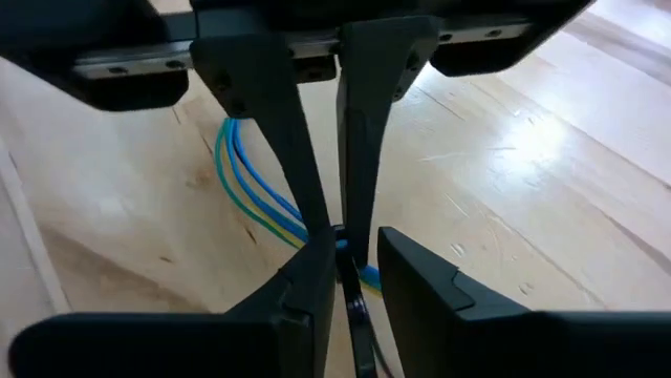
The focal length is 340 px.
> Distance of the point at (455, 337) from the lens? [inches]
2.2 inches
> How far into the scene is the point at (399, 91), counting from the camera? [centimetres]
12.2 centimetres
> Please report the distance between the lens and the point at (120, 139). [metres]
0.201 metres
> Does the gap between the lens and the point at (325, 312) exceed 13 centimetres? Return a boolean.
False
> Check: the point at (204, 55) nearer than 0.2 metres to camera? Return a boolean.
True
